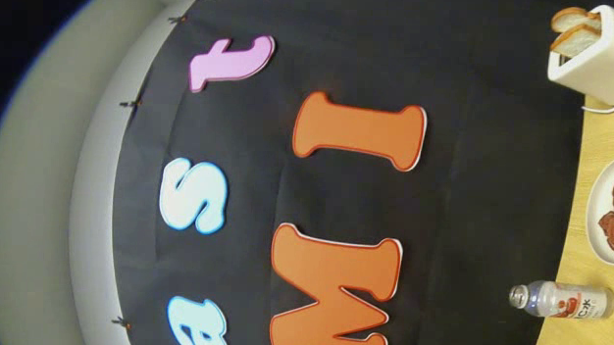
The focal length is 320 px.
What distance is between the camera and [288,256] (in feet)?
2.391

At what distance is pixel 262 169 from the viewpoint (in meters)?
0.774

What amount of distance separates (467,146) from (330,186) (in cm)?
32.6

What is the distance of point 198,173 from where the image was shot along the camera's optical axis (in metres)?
0.834

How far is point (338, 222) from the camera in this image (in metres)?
0.701

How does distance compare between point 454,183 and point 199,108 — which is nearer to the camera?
point 454,183

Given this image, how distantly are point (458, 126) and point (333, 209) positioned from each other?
1.155ft

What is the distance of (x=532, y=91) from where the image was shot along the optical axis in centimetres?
59.7

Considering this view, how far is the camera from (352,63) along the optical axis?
738 millimetres

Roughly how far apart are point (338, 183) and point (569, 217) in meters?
0.558

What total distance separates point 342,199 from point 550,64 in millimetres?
535

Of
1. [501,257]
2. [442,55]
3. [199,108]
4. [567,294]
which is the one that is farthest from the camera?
[199,108]

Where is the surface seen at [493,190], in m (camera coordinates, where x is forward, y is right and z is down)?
(0.603, 0.408, 0.034)

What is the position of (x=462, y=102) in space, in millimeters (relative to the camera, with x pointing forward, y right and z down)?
(646, 335, -199)

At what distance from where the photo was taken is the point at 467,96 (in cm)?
64.4

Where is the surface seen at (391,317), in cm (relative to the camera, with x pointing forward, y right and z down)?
(64.3, 18.3, 38.4)

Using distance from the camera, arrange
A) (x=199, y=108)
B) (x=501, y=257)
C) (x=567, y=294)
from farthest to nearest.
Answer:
1. (x=199, y=108)
2. (x=501, y=257)
3. (x=567, y=294)

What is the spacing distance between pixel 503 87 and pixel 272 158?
580 mm

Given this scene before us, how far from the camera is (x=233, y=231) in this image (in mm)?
783

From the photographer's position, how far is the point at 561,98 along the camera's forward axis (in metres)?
0.572

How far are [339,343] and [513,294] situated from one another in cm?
47.4

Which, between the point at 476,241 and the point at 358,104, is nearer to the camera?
the point at 476,241
